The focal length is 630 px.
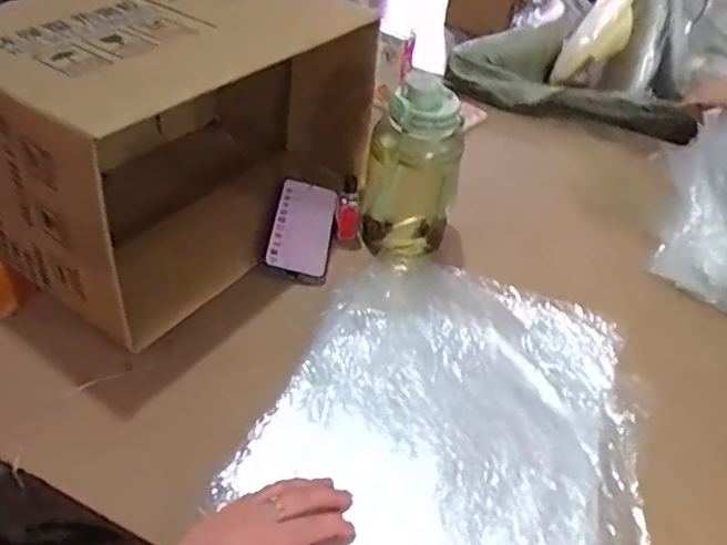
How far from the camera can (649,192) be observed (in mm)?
1046

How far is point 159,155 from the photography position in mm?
785

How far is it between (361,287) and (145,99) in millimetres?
330

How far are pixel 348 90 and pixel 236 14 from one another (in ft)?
0.548

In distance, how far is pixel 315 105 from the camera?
83.5 centimetres

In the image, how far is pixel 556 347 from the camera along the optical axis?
703mm

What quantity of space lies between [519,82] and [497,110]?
3.51 inches

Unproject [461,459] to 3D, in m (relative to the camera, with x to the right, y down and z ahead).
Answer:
(0.092, 0.175, 0.588)

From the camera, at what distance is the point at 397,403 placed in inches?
24.77

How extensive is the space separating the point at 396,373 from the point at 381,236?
20.3 centimetres

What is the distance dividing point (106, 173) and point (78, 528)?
2.461ft

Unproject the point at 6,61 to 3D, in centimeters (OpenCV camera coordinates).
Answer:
(-33.0, -19.5, 58.1)

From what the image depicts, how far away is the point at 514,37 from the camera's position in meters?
1.227

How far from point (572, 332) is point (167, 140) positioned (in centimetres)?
55.1

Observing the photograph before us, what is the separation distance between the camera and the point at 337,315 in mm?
695

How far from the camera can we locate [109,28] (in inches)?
24.30

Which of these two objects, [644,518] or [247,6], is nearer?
[644,518]

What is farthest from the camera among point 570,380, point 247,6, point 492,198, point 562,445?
point 492,198

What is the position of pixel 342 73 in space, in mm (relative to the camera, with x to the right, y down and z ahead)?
(-26, -255, 805)

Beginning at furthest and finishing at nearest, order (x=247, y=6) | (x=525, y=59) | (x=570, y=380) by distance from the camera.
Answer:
(x=525, y=59) > (x=247, y=6) > (x=570, y=380)

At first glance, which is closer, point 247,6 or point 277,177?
point 247,6

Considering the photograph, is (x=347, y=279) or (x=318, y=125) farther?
(x=318, y=125)

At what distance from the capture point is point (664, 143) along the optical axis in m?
1.082
